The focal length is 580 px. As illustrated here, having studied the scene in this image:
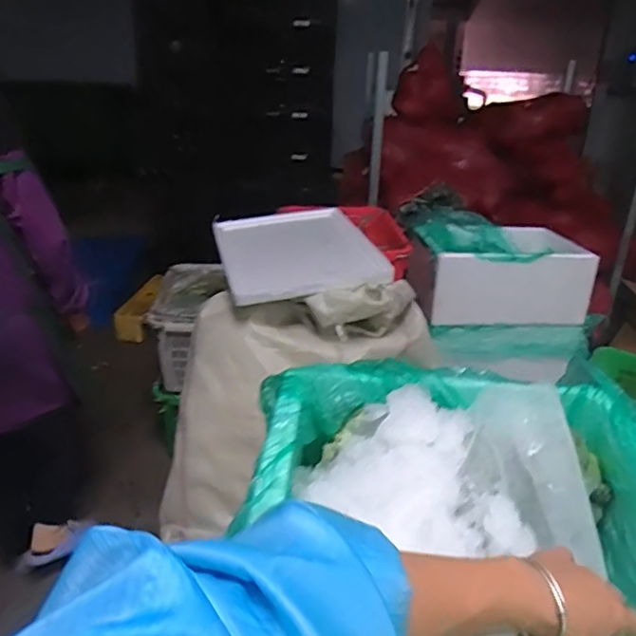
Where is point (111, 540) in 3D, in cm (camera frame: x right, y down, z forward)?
(-9.0, 9.7, 25.2)

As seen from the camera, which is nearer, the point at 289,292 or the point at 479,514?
the point at 479,514

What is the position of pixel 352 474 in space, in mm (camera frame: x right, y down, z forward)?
(33, 148, 547)

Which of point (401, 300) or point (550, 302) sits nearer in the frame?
point (401, 300)

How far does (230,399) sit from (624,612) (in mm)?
1085

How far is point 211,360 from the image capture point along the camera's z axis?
1.454 meters

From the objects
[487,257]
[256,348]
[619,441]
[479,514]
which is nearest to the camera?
[479,514]

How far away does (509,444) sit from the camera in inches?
25.88

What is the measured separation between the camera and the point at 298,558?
26.8 cm

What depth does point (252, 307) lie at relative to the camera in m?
1.409

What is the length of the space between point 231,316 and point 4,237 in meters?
0.549

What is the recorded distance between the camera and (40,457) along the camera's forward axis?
1.506 metres

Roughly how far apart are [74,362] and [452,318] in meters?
1.179

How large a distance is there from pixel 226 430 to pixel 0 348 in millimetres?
650

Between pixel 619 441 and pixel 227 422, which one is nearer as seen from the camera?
pixel 619 441

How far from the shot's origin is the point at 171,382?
1.937 metres

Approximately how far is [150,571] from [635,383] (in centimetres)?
251.5

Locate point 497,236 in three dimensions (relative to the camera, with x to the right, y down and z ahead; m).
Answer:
(0.663, -0.299, 2.123)

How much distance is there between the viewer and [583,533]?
1.956 ft

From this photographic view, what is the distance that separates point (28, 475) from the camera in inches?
59.56

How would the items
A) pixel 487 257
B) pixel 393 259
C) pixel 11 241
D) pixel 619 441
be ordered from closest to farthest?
1. pixel 619 441
2. pixel 11 241
3. pixel 393 259
4. pixel 487 257

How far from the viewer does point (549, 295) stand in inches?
73.97

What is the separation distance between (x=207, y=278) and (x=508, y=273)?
104.8 centimetres
